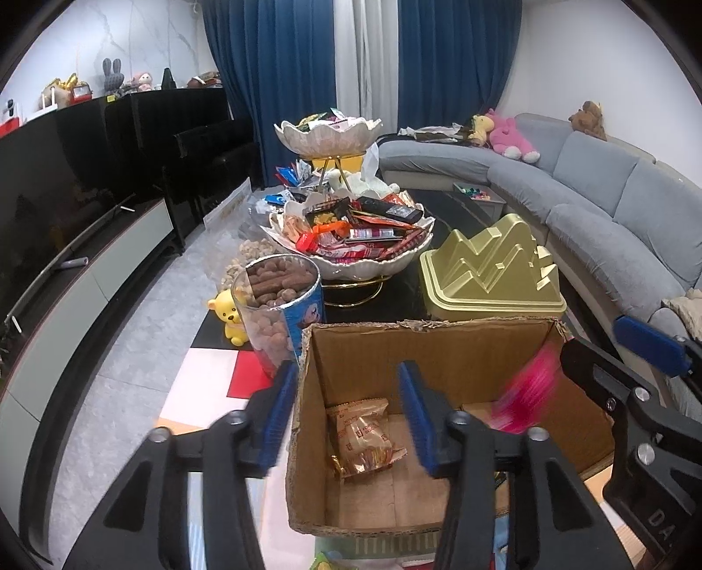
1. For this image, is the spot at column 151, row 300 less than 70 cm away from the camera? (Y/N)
N
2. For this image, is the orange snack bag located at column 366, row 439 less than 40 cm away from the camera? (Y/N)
Y
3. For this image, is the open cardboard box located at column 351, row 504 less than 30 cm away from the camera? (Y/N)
Y
